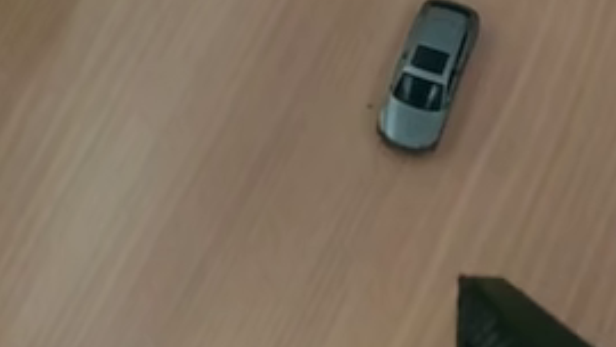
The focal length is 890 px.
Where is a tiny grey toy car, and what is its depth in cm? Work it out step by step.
Position in the image: (443, 35)
Edges: (401, 146), (454, 3)
Apparent size = sqrt((454 - 401)^2 + (146 - 3)^2) = 153 px
Physical size: about 6.3 cm
Depth = focal length * physical size / apparent size = 890 * 6.3 / 153 = 36.6 cm
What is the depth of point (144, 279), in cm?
36.0
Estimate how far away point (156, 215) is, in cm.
36.8
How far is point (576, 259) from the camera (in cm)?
35.0
